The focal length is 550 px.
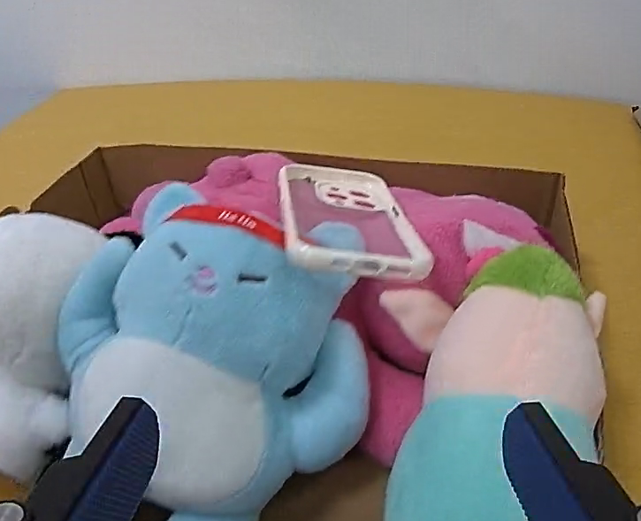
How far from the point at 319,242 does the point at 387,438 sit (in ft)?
0.393

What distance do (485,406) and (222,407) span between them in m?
0.121

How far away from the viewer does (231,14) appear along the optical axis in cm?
87.1

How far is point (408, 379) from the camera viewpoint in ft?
1.031

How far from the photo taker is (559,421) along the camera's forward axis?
0.679 ft

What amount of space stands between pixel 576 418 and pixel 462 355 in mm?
61

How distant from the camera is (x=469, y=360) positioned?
0.240 meters

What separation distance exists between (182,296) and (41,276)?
10.7 cm

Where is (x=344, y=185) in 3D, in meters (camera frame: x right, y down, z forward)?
(0.016, -0.051, 0.367)

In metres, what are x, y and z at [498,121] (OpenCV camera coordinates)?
(0.257, -0.200, 0.741)

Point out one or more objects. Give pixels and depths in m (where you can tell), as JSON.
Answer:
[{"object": "cardboard box", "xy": [325, 162]}, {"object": "pink plush", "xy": [440, 227], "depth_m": 0.314}, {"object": "blue plush", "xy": [210, 325], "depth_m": 0.256}, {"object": "clear phone case", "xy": [353, 225]}, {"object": "green-haired plush", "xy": [502, 353], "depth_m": 0.234}]

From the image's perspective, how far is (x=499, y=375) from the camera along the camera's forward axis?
0.744 ft

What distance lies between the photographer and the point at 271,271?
272mm

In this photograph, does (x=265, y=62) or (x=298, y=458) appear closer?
(x=298, y=458)

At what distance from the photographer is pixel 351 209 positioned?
33.0 centimetres

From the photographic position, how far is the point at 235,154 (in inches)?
19.37

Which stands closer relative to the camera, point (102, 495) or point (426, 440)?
point (102, 495)

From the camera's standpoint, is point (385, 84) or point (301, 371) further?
point (385, 84)
